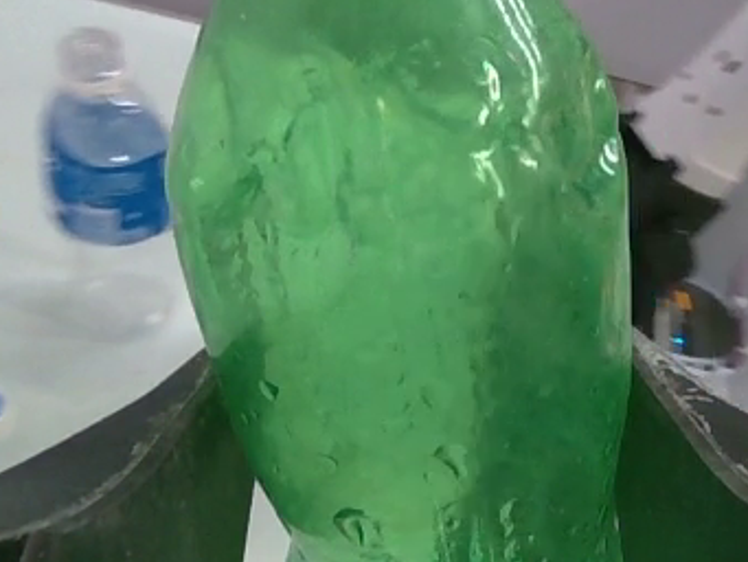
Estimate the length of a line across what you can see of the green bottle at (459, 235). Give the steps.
True size ~ 5.7 cm
Edge pixels: (179, 240), (627, 233)
Size in the image = sqrt((627 - 179)**2 + (240 - 233)**2) = 448 px
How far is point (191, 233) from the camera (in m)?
0.107
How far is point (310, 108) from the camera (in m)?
0.095
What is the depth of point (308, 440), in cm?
10.9
